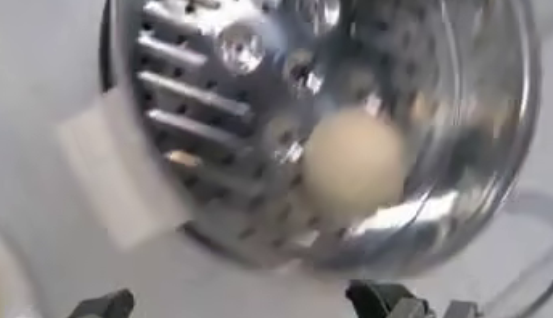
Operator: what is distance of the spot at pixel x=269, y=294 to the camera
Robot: 534 mm
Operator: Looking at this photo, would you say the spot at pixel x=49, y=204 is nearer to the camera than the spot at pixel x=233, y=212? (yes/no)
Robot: no
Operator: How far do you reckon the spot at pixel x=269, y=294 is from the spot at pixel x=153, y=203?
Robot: 266 mm
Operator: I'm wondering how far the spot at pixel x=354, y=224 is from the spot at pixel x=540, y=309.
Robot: 344 mm
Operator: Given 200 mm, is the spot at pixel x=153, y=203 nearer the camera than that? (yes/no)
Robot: no
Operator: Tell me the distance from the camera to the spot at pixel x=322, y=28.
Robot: 408 mm
